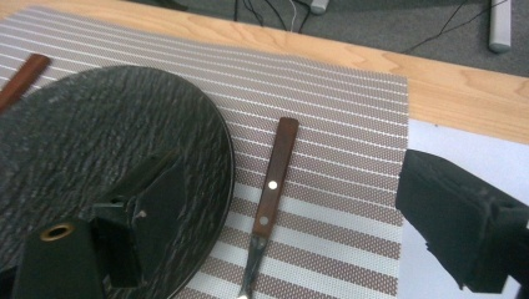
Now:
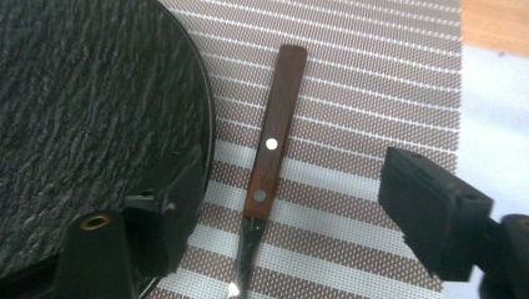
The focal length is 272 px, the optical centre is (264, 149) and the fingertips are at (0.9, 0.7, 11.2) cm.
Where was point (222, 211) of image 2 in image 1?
[237, 232]
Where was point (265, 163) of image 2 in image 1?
[267, 199]
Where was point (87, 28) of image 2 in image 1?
[150, 104]
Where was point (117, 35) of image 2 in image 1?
[170, 110]
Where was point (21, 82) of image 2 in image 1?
[102, 140]
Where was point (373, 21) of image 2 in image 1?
[346, 101]
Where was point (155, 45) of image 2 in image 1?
[195, 117]
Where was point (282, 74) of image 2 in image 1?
[281, 136]
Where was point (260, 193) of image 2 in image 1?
[264, 219]
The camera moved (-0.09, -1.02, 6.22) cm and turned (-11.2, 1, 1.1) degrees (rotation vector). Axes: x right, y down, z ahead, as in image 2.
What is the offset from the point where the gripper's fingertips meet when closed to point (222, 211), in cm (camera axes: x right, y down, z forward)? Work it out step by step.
In image 1: (237, 232)
Lens distortion: small
Corrected for the turn = (237, 232) rotated by (11.2, -1, -1.1) degrees = (234, 177)
Shift in y = 177 - 211 = -34 px
Pixels from centre = 177 - 149 = 28 px
Depth = (focal length * move down - pixels from centre * move ahead) / shift = (272 * (-1.02) - 28 * 6.22) / (-34) = (-277.44 - 174.16) / (-34) = -451.6 / (-34) = 13.3 cm
Right of the camera = (x - centre x) * depth / focal length = (222 - 264) * 13.3 / 272 = -2.1 cm
Down from the camera = (y - centre y) * depth / focal length = (211 - 149) * 13.3 / 272 = 3.0 cm
Offset = (right, down, depth) - fingertips = (-2.1, 3.0, 13.3) - (0.9, 0.7, 11.2) = (-3.0, 2.3, 2.1) cm
If I closed now, would that point be between the fingertips? no
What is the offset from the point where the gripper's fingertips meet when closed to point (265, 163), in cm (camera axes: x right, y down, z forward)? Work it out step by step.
In image 1: (267, 199)
Lens distortion: small
Corrected for the turn = (267, 199) rotated by (11.2, -1, -1.1) degrees = (263, 145)
Shift in y = 145 - 163 = -18 px
Pixels from centre = 145 - 149 = -4 px
Depth = (focal length * move down - pixels from centre * move ahead) / shift = (272 * (-1.02) - (-4) * 6.22) / (-18) = (-277.44 - (-24.88)) / (-18) = -252.56 / (-18) = 14.0 cm
Right of the camera = (x - centre x) * depth / focal length = (265 - 264) * 14.0 / 272 = 0.1 cm
Down from the camera = (y - centre y) * depth / focal length = (163 - 149) * 14.0 / 272 = 0.7 cm
Offset = (right, down, depth) - fingertips = (0.1, 0.7, 14.0) - (0.9, 0.7, 11.2) = (-0.8, 0.0, 2.8) cm
If I closed now, would that point be between the fingertips? no
